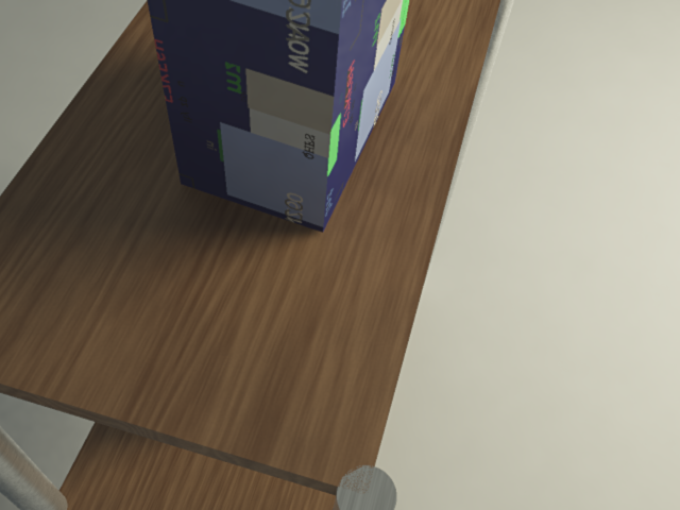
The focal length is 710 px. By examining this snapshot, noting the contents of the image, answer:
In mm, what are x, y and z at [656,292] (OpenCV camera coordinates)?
(351, 42, 776)

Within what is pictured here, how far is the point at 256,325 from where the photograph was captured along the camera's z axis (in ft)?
0.843

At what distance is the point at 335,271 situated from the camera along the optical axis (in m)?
0.272

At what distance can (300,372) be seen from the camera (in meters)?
0.248

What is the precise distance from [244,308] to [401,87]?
13.6 centimetres

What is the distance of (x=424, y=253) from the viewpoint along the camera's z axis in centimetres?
27.9

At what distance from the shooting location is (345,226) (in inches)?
11.18

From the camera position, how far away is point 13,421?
2.141 feet

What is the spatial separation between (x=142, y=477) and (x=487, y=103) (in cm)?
67.4

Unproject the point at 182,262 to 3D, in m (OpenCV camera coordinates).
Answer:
(-0.059, 0.003, 0.270)

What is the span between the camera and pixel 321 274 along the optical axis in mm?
271

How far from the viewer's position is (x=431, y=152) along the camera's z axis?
1.016 feet

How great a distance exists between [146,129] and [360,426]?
0.157 meters

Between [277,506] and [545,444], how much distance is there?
1.130ft

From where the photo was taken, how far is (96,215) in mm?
279

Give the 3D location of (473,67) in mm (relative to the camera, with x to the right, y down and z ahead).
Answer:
(65, -91, 343)
